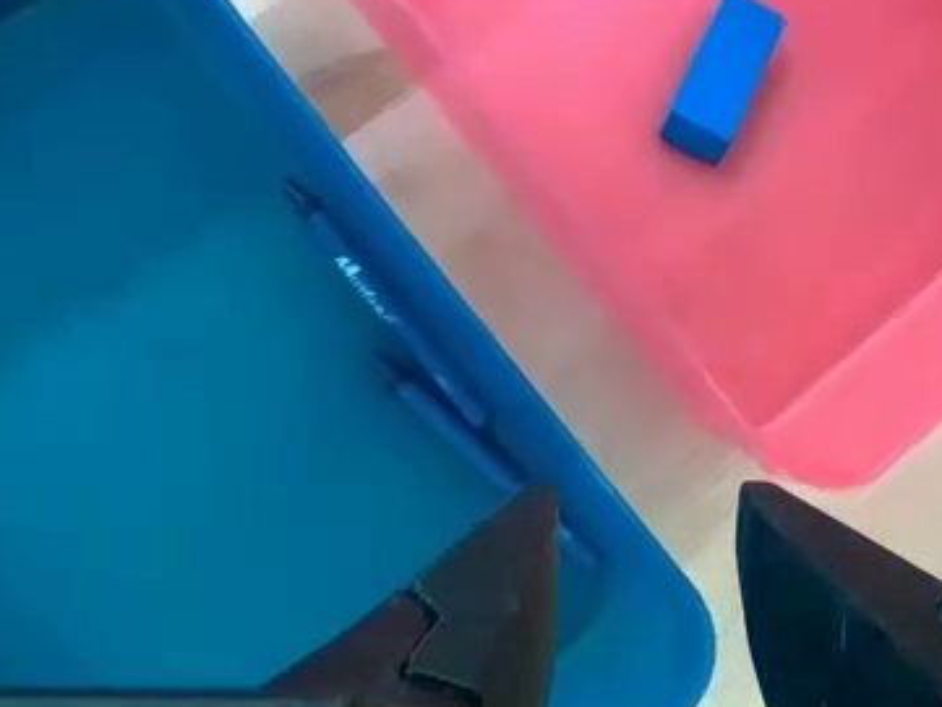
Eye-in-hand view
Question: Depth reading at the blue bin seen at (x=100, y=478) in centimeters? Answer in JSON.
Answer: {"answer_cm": 22.7}

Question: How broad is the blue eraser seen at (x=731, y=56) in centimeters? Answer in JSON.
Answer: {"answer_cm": 2.0}

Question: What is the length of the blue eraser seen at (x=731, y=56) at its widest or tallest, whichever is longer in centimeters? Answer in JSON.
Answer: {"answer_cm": 4.9}

